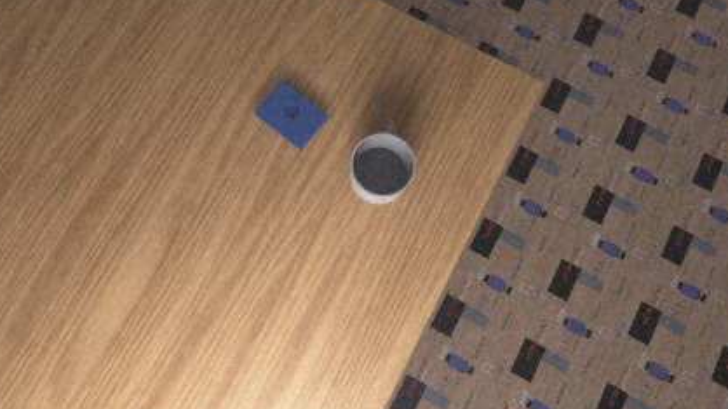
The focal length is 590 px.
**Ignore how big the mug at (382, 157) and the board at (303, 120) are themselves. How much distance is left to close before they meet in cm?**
7.3 cm

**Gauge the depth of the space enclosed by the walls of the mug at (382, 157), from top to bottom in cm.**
7.7 cm

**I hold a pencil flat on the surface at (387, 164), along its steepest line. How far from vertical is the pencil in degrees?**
90 degrees

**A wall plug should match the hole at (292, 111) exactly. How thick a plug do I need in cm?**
2.5 cm

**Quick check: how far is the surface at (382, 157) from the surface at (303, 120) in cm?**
13.6 cm

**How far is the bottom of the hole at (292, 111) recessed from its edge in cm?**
0.6 cm

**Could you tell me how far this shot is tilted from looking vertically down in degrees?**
8 degrees

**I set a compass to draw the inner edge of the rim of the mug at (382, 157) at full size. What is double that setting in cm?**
8.8 cm

